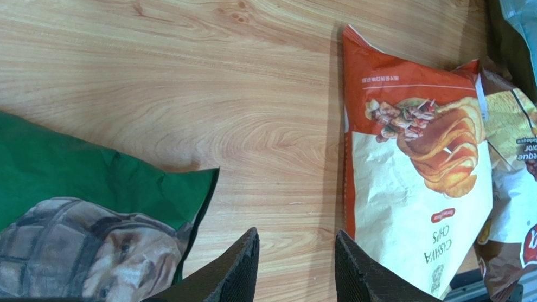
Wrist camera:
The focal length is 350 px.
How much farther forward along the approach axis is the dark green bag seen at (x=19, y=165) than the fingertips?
4 centimeters.
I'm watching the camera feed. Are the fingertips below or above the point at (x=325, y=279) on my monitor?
Above.
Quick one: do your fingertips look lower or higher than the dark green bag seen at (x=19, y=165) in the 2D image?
Lower.
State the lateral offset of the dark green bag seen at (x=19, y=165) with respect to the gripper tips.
14 centimeters left.
